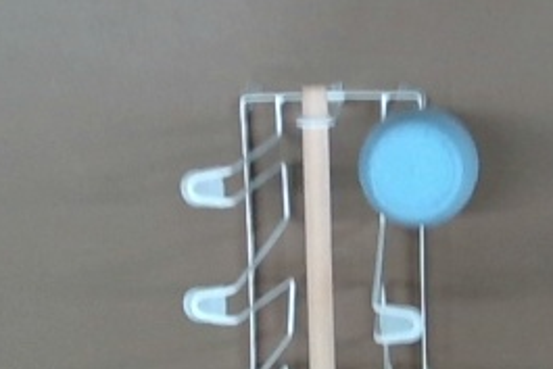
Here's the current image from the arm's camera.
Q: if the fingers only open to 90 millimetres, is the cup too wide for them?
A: No.
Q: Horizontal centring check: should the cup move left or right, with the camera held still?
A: Left.
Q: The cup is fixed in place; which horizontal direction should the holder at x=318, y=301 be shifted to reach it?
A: Right.
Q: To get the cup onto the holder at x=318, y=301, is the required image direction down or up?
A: Down.
